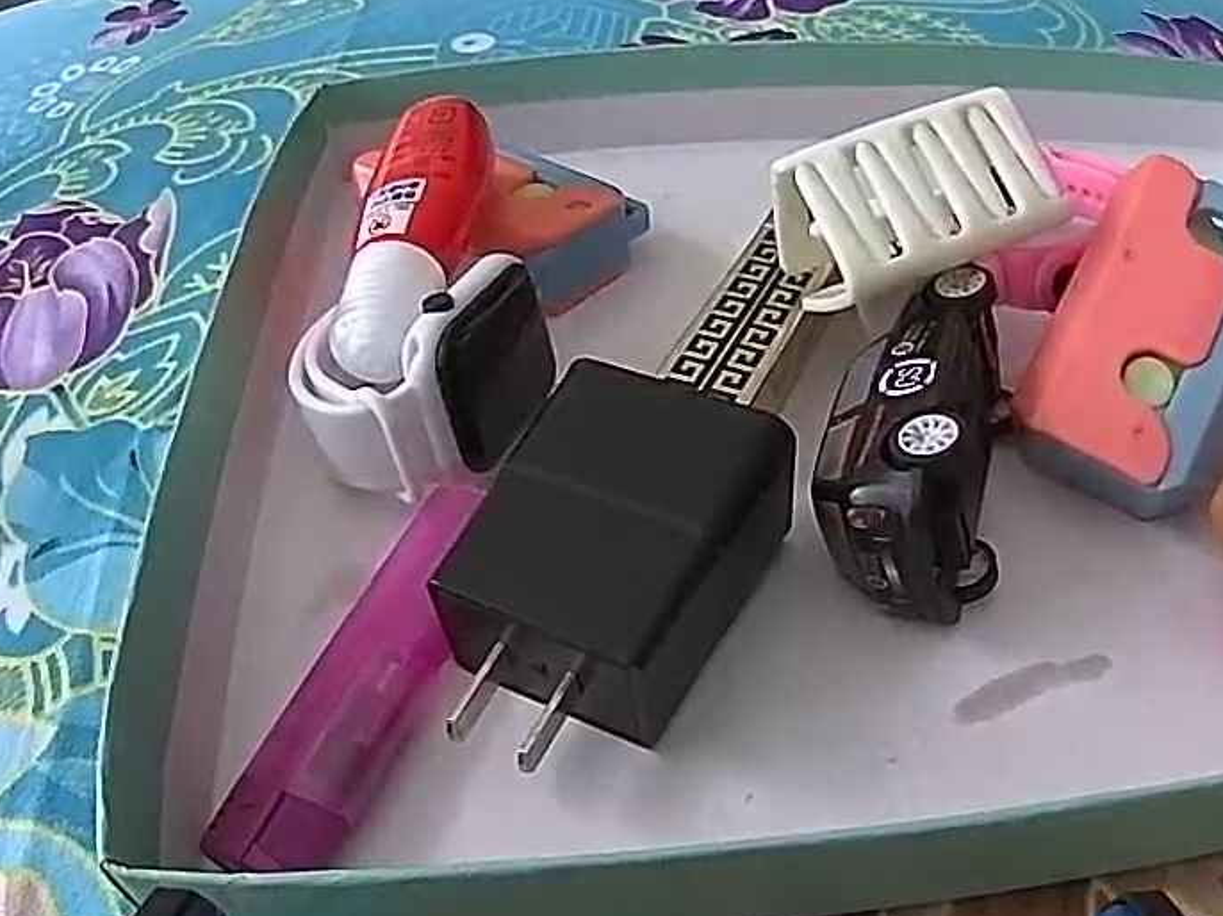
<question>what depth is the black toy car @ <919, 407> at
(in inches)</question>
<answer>6.8 in</answer>
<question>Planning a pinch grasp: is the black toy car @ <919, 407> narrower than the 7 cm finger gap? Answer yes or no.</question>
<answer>yes</answer>
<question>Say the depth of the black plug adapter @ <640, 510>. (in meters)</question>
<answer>0.165 m</answer>
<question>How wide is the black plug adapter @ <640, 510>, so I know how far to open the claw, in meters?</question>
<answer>0.043 m</answer>
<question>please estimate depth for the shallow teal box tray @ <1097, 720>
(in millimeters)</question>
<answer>171 mm</answer>
